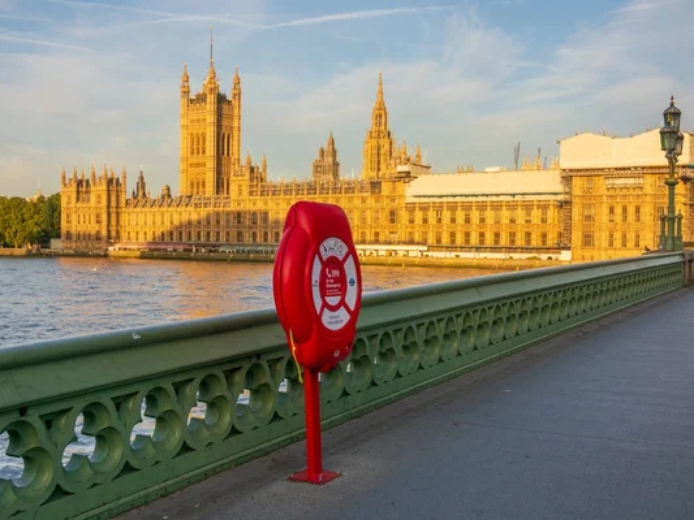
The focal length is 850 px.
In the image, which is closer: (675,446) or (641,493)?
(641,493)

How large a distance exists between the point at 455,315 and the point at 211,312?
35.1 meters

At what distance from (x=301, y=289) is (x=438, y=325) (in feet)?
9.01

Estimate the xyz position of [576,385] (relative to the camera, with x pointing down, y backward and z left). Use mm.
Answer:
(921, -6218, -1678)

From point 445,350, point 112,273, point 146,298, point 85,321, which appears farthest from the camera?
point 112,273

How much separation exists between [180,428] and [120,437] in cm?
37

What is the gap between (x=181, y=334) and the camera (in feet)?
12.4

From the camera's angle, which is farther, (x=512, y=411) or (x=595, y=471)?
(x=512, y=411)

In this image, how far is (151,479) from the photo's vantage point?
358 centimetres

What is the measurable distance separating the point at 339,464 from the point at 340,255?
3.52 ft

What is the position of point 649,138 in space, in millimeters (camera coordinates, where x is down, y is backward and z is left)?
(-11220, -78302, -27844)

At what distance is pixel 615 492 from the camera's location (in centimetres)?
373

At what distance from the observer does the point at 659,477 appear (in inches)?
156

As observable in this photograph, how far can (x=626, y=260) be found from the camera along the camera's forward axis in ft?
40.5

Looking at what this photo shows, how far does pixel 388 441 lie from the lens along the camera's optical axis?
4572mm

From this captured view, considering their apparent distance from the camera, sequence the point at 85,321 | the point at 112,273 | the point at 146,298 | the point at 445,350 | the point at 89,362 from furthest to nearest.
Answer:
the point at 112,273 → the point at 146,298 → the point at 85,321 → the point at 445,350 → the point at 89,362

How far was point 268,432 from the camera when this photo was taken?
171 inches

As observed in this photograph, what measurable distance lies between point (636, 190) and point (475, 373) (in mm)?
78248

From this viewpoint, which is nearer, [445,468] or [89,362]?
[89,362]

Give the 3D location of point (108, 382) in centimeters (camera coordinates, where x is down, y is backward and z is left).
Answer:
(49, -336, 95)

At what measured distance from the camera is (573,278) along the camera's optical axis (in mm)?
9436

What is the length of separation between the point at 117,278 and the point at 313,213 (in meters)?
67.1

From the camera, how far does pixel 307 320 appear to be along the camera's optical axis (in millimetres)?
3641
